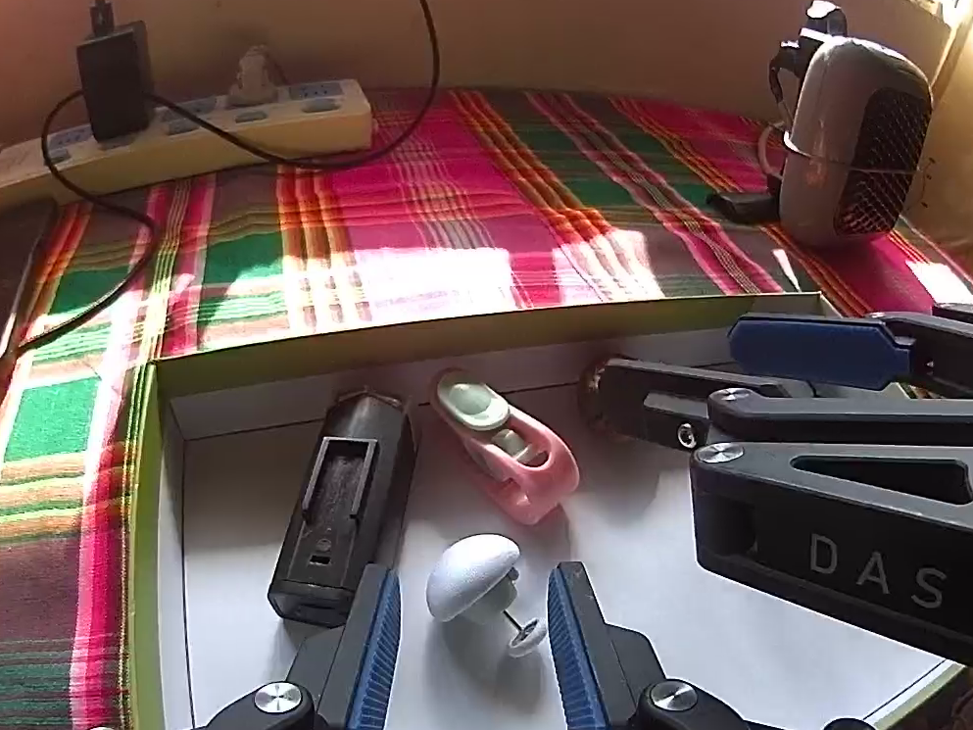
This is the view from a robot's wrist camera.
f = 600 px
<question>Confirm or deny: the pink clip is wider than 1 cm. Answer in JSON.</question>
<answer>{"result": true}</answer>
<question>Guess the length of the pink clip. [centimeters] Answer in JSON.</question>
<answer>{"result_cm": 4.9}</answer>
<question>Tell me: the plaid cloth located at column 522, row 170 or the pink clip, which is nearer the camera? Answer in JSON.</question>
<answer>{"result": "pink clip"}</answer>
